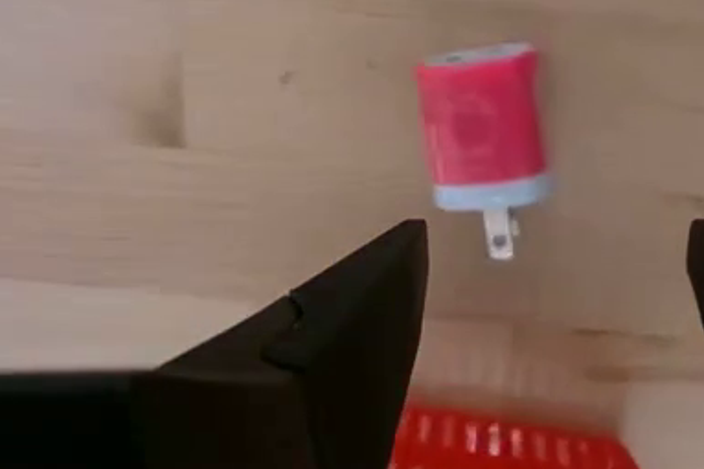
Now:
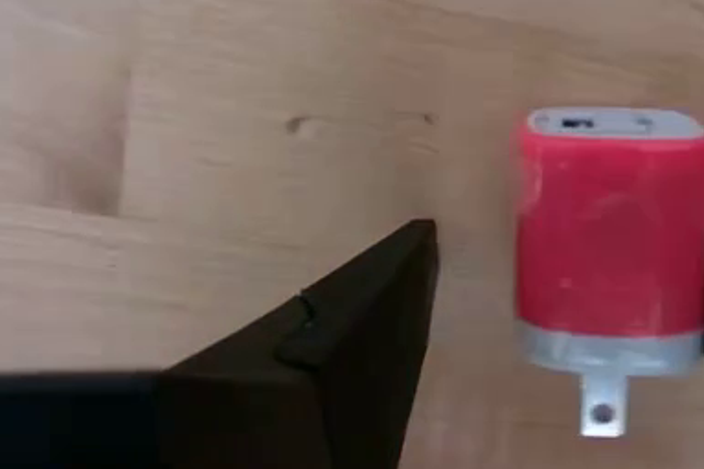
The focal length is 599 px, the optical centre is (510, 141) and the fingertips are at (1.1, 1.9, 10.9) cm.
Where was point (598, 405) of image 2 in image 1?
[496, 234]
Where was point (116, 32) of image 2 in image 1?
[164, 28]
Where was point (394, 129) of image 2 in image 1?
[350, 75]
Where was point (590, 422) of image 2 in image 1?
[493, 247]
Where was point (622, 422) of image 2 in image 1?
[511, 244]
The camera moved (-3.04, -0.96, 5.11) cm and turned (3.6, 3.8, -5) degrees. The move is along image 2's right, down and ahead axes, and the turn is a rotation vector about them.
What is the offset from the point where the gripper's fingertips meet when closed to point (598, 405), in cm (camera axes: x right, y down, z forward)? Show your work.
Same point in image 1: (496, 234)
Lens distortion: small
With the camera's turn undone = (496, 234) rotated by (-3.6, -3.8, 5) degrees = (446, 270)
Shift in x = 446 - 598 = -152 px
Pixels from centre = 446 - 510 = -64 px
Depth = (focal length * move right - pixels from centre * move ahead) / shift = (599 * (-3.04) - (-64) * 5.11) / (-152) = (-1820.96 - (-327.04)) / (-152) = -1493.92 / (-152) = 9.8 cm
Right of the camera = (x - centre x) * depth / focal length = (598 - 510) * 9.8 / 599 = 1.4 cm
Down from the camera = (y - centre y) * depth / focal length = (405 - 141) * 9.8 / 599 = 4.3 cm
Offset = (right, down, depth) - fingertips = (1.4, 4.3, 9.8) - (1.1, 1.9, 10.9) = (0.3, 2.4, -1.1) cm
Between the fingers? no
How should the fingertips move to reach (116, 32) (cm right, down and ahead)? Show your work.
Same point in image 1: (164, 28)
Lens distortion: small
With the camera's turn undone = (164, 28) rotated by (-3.6, -3.8, 5) degrees = (123, 30)
Shift in x = 123 - 116 = 7 px, too small to triangulate
Estimated depth: about 9.7 cm
Right of the camera = (x - centre x) * depth / focal length = (116 - 510) * 9.7 / 599 = -6.4 cm
Down from the camera = (y - centre y) * depth / focal length = (32 - 141) * 9.7 / 599 = -1.8 cm
Offset = (right, down, depth) - fingertips = (-6.4, -1.8, 9.7) - (1.1, 1.9, 10.9) = (-7.5, -3.7, -1.2) cm
Between the fingers? no
